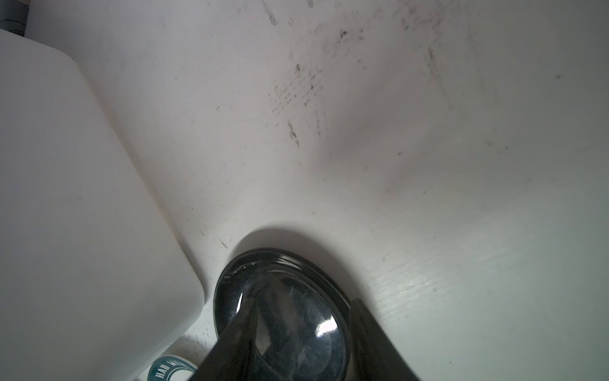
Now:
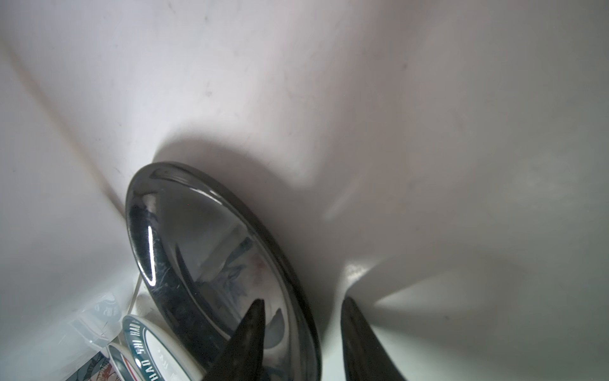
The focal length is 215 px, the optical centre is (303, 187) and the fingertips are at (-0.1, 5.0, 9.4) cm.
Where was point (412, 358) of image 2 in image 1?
out of view
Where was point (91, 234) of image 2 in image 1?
[171, 280]
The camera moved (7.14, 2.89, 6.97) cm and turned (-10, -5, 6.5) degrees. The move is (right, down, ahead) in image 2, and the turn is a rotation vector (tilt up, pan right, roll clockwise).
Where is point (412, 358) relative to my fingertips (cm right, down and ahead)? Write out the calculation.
Match in image 1: out of view, so can't triangulate
Depth by eye ≈ 8.8 cm
Right of the camera ≈ 4.5 cm
Down from the camera ≈ 6.6 cm
Offset = (right, down, depth) − fingertips = (4.5, 6.6, 8.8) − (-0.1, 5.0, 9.4) = (4.6, 1.6, -0.6) cm
Would closing now pinch that exact spot? maybe
